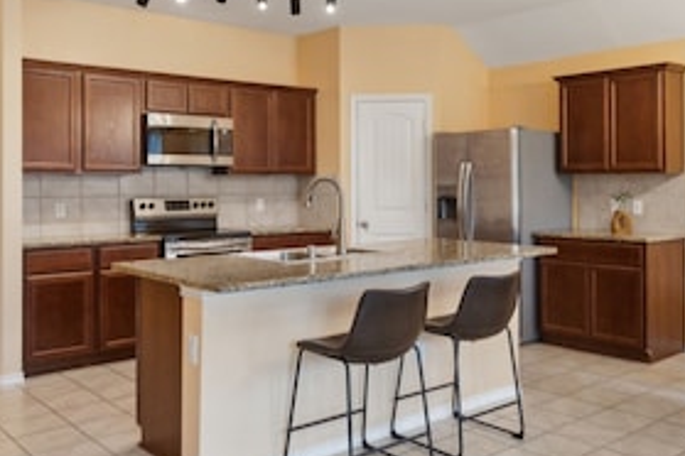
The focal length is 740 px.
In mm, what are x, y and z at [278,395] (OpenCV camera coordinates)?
(-287, 763, 3441)

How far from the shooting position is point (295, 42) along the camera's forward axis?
6.99 metres

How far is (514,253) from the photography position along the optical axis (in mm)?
4135

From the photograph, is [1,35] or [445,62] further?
[445,62]

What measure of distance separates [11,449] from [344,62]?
4116 millimetres

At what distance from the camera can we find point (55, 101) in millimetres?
5328

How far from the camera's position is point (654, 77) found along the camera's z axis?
542 centimetres

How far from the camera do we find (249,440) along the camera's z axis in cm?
335

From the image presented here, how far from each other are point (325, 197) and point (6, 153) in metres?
2.81

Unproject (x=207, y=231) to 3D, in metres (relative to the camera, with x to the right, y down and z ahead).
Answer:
(-1.11, 0.02, 6.16)

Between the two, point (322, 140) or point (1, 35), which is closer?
point (1, 35)

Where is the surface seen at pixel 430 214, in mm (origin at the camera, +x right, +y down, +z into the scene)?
(785, -131, 6464)

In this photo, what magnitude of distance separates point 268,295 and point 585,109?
142 inches

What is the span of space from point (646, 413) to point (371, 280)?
1820mm

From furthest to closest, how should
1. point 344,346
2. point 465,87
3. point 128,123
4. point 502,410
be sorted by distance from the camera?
1. point 465,87
2. point 128,123
3. point 502,410
4. point 344,346

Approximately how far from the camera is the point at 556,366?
5.26 metres

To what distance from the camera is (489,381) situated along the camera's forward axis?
4.46 m

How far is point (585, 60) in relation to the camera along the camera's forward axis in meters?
6.13

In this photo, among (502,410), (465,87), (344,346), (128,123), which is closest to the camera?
(344,346)

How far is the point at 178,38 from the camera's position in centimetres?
628

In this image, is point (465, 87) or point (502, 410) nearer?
point (502, 410)

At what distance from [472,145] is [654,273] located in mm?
1719

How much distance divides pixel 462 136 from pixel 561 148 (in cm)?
82
